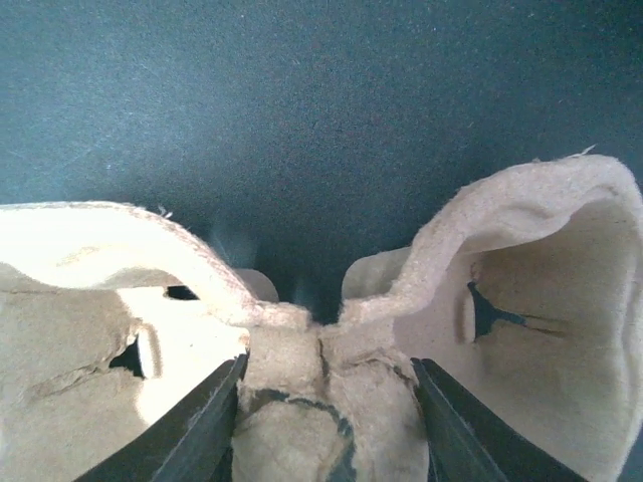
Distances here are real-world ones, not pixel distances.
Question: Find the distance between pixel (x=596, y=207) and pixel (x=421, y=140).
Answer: around 0.053 meters

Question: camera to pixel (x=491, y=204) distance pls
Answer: around 0.083 meters

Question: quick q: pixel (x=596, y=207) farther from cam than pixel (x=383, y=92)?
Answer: no

